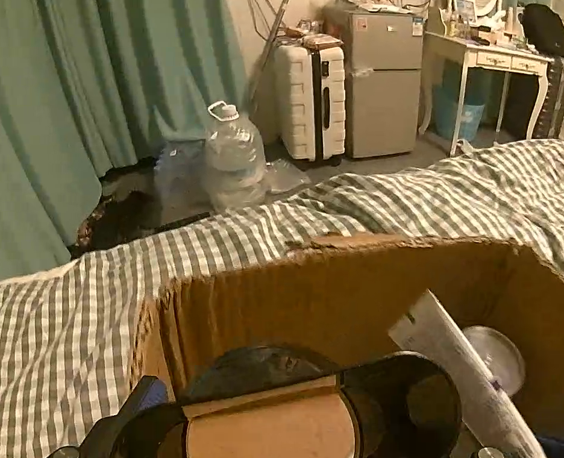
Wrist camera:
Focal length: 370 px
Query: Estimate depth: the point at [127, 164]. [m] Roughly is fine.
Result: 2.1
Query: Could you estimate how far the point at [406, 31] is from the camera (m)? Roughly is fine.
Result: 1.6
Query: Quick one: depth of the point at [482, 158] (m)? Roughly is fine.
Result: 0.6
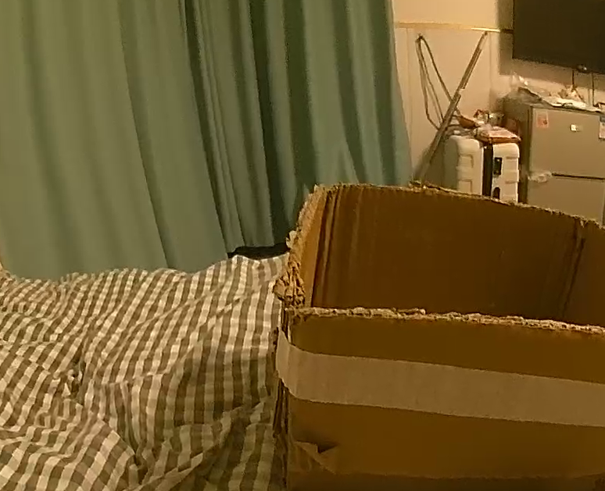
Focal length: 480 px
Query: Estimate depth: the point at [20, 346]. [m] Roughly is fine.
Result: 0.5
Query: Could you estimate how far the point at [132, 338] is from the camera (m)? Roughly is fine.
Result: 0.5
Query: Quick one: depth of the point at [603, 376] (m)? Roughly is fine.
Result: 0.2
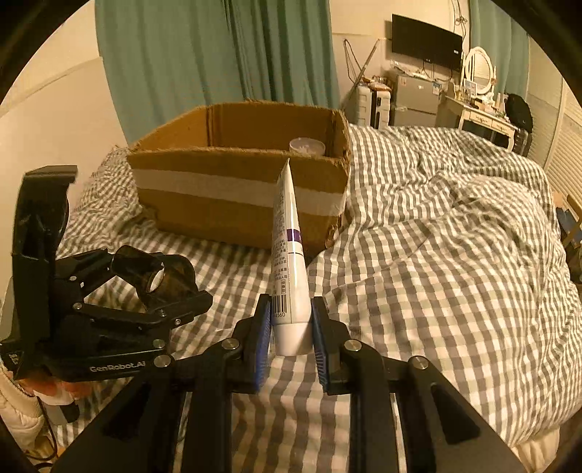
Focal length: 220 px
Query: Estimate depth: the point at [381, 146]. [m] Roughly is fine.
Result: 0.5
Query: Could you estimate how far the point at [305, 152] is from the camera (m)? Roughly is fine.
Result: 0.3
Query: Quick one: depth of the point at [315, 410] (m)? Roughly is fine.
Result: 0.1
